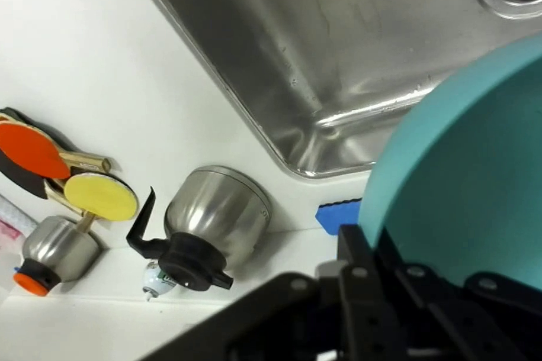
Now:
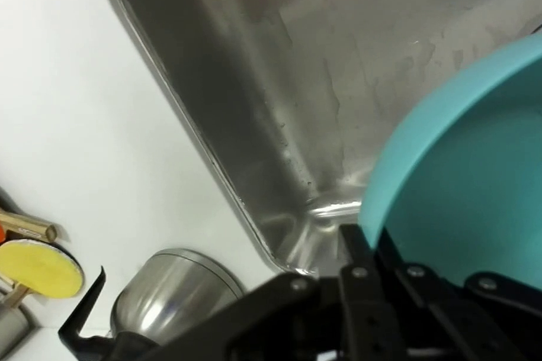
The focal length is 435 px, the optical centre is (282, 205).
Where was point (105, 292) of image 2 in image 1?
[157, 205]
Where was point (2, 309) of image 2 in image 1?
[76, 235]
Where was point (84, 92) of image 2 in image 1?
[115, 41]
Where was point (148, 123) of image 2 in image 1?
[171, 62]
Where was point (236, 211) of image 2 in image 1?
[252, 128]
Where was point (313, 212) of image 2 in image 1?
[318, 124]
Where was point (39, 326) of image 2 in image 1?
[107, 248]
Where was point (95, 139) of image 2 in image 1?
[130, 80]
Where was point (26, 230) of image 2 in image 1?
[86, 164]
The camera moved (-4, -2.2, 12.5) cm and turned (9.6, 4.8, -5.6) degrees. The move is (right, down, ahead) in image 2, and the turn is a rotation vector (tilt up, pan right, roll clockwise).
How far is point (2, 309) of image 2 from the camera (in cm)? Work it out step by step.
In image 1: (76, 235)
Lens distortion: small
Without the rotation = (76, 235) rotated by (-9.6, -4.8, 5.6) degrees = (18, 289)
Parallax in y = 289 − 309 = -20 px
Pixels from centre = 289 − 205 = 84 px
Depth = (focal length × move down − pixels from centre × move ahead) / parallax = (435 × (-2.2) − 84 × 12.5) / (-20) = (-957 − 1050) / (-20) = -2007 / (-20) = 100.3 cm
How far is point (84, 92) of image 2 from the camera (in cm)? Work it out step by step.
In image 1: (115, 41)
Lens distortion: small
Without the rotation = (115, 41) rotated by (-9.6, -4.8, 5.6) degrees = (95, 99)
Parallax in x = 95 − 84 = 11 px
Pixels from centre = 95 − 282 = -187 px
Depth = (focal length × move right − pixels from centre × move ahead) / parallax = (435 × (-4) − (-187) × 12.5) / 11 = (-1740 − (-2337.5)) / 11 = 597.5 / 11 = 54.3 cm
